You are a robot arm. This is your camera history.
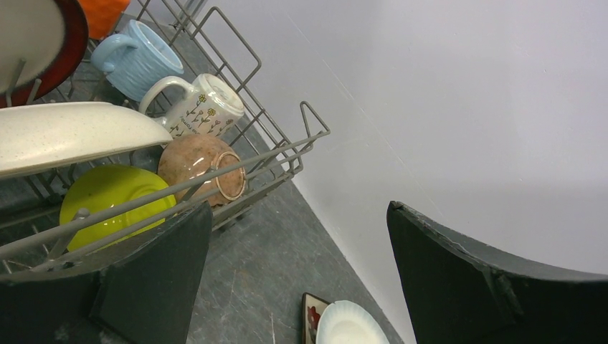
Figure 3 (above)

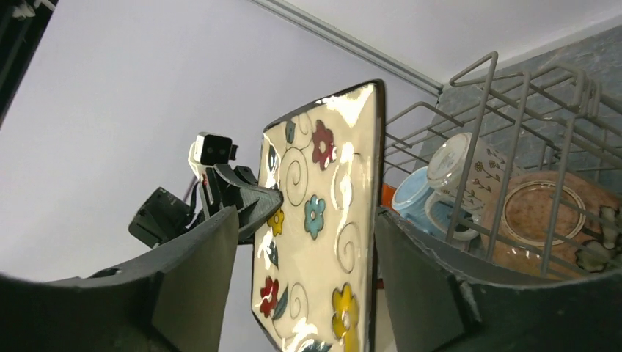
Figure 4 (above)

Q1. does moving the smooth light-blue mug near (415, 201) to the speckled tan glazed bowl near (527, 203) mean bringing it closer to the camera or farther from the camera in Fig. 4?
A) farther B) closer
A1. B) closer

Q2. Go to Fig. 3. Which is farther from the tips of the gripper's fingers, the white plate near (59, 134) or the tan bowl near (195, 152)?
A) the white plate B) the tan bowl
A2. B) the tan bowl

